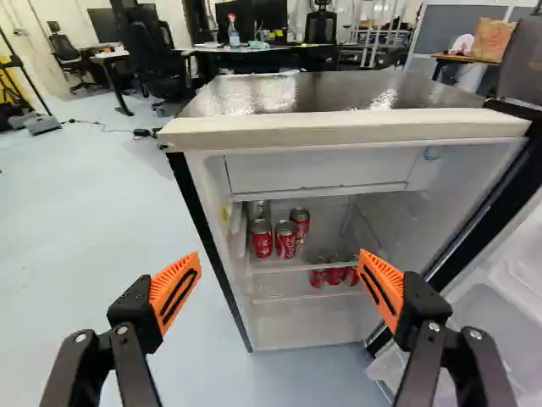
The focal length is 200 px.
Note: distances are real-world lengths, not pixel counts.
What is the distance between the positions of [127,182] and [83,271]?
0.852 m

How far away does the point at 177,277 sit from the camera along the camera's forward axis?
0.143 m

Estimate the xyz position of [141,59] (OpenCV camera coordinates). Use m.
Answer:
(-1.069, -1.190, 1.548)

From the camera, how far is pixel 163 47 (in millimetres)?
1547

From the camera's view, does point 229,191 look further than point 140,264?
No

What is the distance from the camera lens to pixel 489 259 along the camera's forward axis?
29.0cm

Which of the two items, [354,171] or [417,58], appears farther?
[417,58]

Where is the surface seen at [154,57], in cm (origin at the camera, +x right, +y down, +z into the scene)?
(-96.4, -120.3, 154.3)

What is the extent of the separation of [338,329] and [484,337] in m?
0.772

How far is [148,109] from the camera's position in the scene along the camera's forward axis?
3.261 m

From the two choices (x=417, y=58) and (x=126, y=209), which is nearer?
(x=126, y=209)

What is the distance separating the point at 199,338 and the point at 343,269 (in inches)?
23.36

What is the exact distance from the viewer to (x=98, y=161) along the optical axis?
1.926 metres

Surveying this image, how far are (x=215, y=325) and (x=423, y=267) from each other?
738 mm

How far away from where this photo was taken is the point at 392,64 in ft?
14.812

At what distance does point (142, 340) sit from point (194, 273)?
66 millimetres

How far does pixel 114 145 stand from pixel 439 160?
288.6cm

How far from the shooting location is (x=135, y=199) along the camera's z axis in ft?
4.690

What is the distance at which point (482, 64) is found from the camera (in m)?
2.129

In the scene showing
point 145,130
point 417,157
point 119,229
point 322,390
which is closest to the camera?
point 417,157

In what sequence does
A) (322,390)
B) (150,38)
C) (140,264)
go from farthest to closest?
(150,38)
(140,264)
(322,390)

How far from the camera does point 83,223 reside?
4.123 ft

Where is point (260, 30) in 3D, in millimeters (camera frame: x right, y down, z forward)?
(-173, -1723, 1888)
